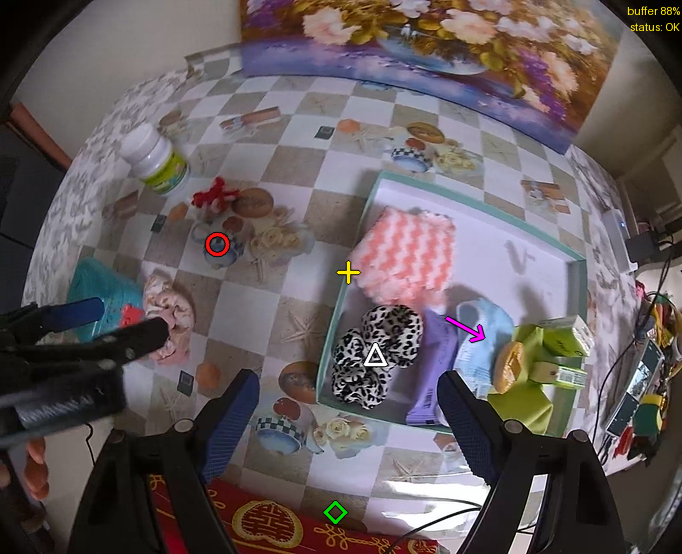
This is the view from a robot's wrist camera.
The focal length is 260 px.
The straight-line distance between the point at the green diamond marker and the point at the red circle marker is 31.8 centimetres.
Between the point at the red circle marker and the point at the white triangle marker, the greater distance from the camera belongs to the point at the red circle marker.
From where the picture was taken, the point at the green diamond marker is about 20.9 centimetres away.
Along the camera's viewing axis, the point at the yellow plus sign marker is 22.4 centimetres out.
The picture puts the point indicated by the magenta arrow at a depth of 21.2 centimetres.
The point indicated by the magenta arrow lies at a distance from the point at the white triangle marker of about 9.9 centimetres.
